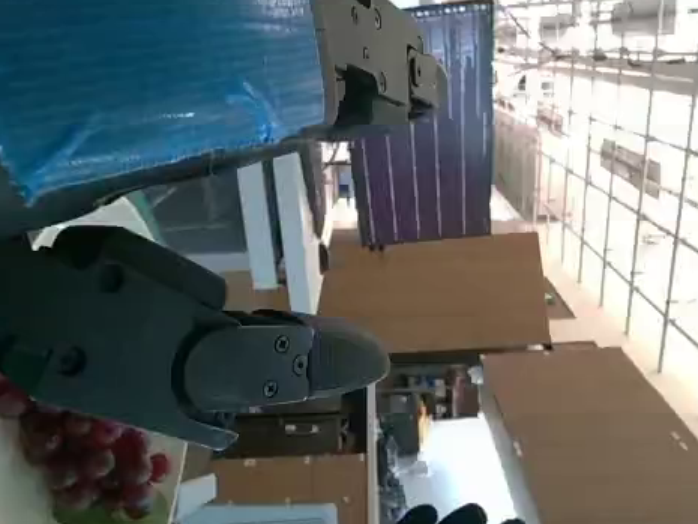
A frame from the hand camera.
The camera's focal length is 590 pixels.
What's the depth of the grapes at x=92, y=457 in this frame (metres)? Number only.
0.33
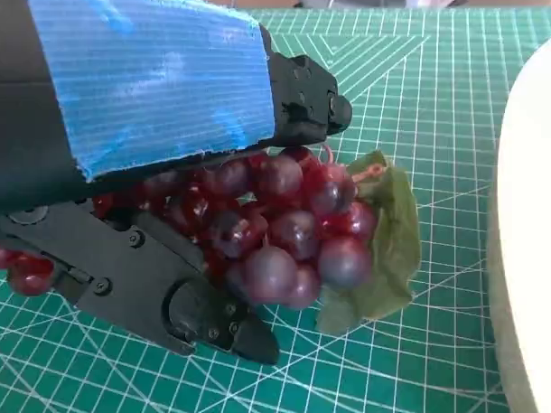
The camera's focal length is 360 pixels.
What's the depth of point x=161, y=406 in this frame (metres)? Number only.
0.13
